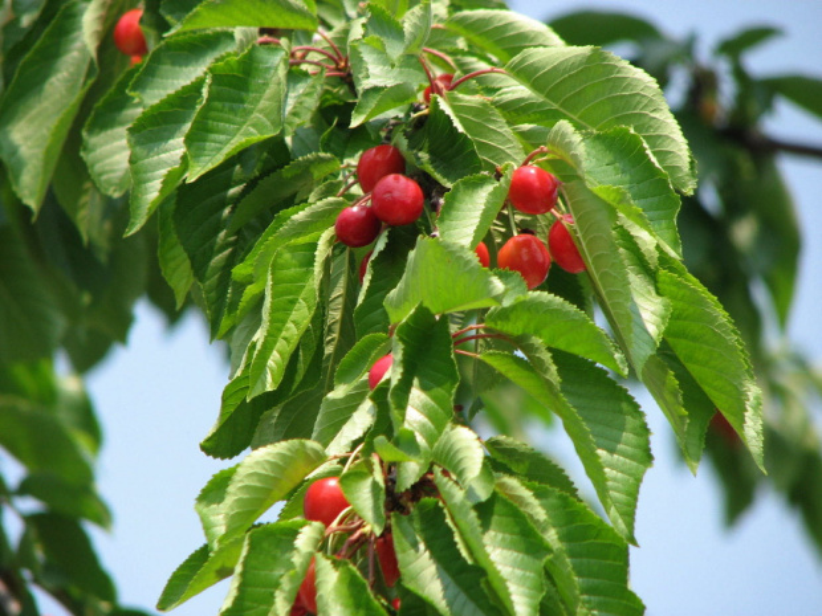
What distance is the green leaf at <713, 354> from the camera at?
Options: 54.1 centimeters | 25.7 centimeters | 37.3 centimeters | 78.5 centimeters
54.1 centimeters
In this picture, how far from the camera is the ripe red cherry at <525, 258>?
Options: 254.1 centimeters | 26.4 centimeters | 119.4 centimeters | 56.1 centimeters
56.1 centimeters
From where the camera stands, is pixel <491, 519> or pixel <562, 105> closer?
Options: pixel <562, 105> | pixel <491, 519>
pixel <491, 519>
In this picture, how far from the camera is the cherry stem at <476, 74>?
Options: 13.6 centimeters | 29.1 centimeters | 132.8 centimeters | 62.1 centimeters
62.1 centimeters
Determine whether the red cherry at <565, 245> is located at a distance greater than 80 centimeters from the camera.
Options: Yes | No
No
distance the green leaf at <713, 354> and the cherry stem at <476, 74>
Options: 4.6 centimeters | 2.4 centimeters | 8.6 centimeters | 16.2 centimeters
16.2 centimeters
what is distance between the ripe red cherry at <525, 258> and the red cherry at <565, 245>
1.8 centimeters
